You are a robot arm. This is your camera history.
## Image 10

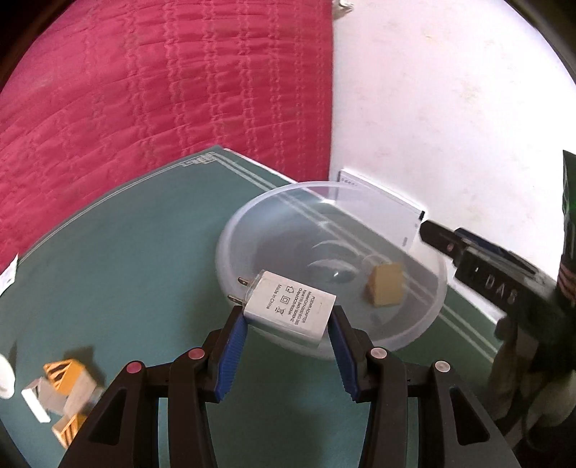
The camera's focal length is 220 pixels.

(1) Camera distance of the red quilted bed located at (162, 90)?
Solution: Around 0.359 m
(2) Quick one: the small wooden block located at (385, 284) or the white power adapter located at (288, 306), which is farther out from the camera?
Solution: The small wooden block
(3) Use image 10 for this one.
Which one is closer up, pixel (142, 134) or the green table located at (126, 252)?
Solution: The green table located at (126, 252)
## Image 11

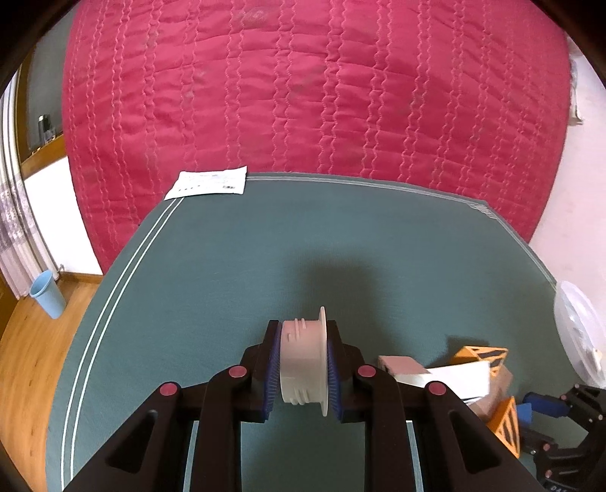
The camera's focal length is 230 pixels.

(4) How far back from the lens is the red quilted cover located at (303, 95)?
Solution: Around 0.379 m
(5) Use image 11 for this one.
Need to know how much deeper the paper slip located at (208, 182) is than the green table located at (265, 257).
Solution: Around 0.132 m
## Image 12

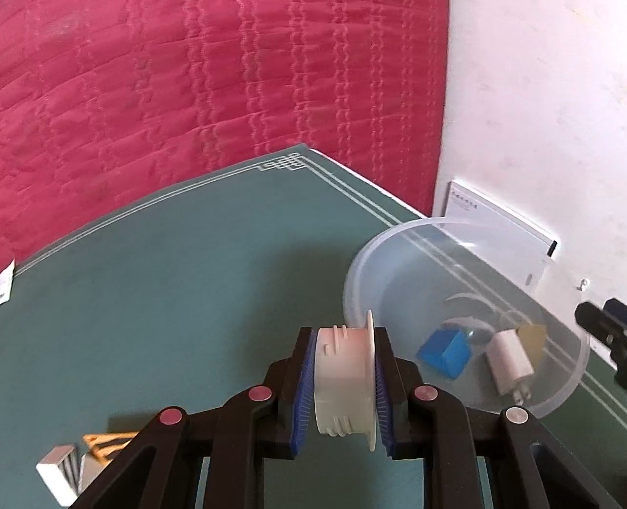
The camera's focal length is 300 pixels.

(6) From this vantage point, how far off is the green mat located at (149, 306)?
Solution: Around 0.282 m
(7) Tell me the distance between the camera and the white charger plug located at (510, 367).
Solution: Around 0.169 m
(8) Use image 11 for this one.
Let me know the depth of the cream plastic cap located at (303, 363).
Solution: Around 0.104 m
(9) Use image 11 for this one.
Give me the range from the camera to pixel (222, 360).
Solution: Around 0.164 m
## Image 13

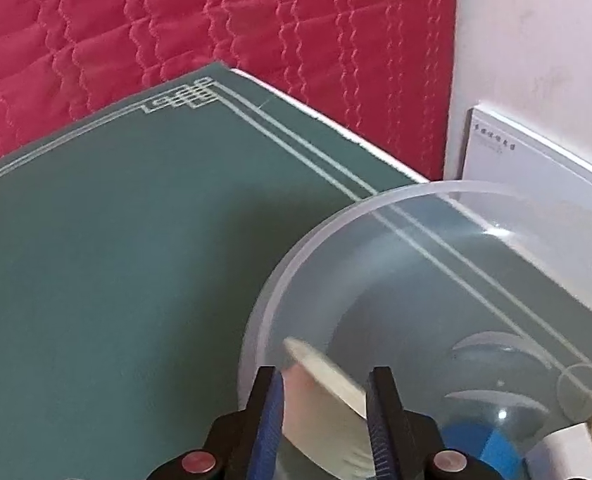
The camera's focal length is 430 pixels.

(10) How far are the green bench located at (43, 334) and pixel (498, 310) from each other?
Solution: Around 0.261 m
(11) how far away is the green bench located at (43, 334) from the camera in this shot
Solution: Around 0.225 m
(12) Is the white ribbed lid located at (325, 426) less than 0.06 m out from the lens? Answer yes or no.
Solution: No
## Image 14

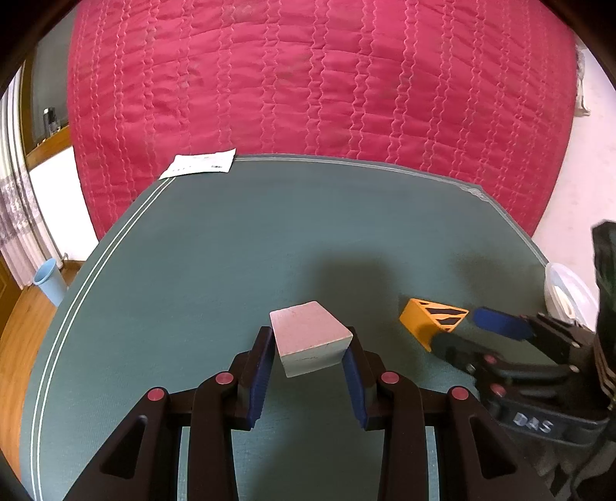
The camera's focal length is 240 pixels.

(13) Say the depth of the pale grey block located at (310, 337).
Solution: Around 0.099 m
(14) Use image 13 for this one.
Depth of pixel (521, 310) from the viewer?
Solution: Around 0.208 m
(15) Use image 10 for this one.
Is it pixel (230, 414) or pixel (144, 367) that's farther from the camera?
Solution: Pixel (230, 414)
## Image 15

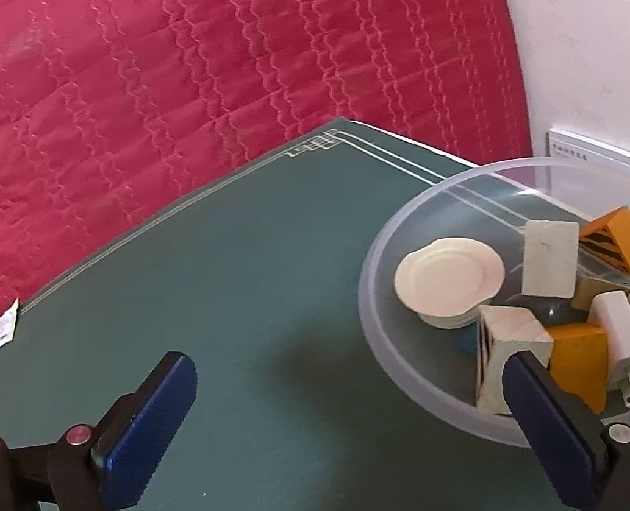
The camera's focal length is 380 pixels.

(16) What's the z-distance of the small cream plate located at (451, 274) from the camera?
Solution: Around 0.213 m
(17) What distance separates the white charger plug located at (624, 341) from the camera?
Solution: Around 0.125 m
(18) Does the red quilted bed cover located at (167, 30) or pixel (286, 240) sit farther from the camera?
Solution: The red quilted bed cover located at (167, 30)
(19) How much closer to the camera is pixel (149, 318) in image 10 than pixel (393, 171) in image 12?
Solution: 0.620 m
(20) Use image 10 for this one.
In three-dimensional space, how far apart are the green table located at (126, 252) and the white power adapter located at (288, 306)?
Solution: Around 0.258 m
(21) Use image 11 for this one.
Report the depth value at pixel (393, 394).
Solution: Around 0.064 m
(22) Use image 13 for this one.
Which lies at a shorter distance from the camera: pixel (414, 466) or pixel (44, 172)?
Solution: Pixel (414, 466)
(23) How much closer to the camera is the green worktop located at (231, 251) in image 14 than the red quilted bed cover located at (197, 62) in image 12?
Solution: 0.184 m
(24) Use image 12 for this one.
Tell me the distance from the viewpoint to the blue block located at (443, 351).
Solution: Around 0.194 m
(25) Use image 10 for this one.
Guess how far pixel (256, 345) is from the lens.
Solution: Around 0.165 m
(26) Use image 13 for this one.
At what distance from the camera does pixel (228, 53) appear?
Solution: Around 0.535 m
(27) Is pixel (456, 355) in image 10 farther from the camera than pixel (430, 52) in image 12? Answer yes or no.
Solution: No
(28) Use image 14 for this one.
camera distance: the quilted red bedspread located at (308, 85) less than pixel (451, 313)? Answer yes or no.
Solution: No
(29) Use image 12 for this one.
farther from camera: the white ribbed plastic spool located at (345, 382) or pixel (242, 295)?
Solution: Pixel (242, 295)
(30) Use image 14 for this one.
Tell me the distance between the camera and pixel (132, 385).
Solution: Around 0.128 m
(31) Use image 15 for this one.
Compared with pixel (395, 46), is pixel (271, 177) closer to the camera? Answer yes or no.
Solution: Yes
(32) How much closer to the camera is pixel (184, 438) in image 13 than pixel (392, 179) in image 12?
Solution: 0.635 m
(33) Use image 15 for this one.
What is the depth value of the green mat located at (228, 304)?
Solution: Around 0.307 m
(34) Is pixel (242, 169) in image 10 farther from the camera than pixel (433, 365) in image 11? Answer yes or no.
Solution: Yes
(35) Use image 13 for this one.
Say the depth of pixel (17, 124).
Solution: Around 0.423 m
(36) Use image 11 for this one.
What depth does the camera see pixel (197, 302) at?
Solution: Around 0.203 m
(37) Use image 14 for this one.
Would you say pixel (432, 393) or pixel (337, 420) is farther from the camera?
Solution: Pixel (337, 420)
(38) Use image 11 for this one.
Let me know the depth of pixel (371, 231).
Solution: Around 0.314 m
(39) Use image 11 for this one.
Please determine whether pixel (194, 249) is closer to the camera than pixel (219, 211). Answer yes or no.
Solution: Yes
